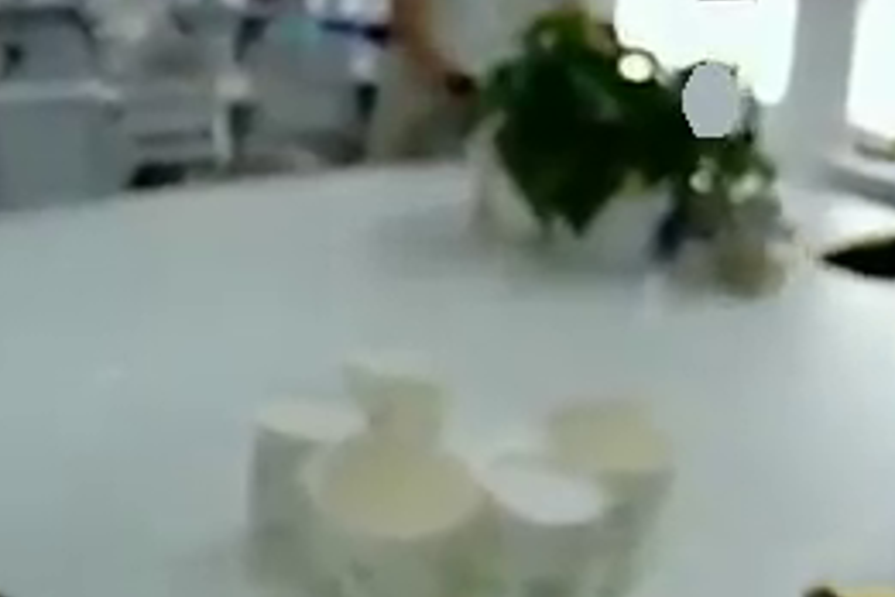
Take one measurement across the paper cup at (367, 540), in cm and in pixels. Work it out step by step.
Physical span: about 6.4 cm
Opposite edges: (305, 526), (462, 563)
Apparent span = sqrt((462 - 305)^2 + (563 - 526)^2) = 161 px
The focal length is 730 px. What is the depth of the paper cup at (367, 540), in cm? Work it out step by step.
Depth = focal length * physical span / apparent span = 730 * 6.4 / 161 = 29.0 cm
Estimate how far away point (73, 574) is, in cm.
32.0
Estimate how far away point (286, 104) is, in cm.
283.2
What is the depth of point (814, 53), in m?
4.500
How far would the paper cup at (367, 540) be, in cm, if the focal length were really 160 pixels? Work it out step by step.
Depth = focal length * physical span / apparent span = 160 * 6.4 / 161 = 6.4 cm
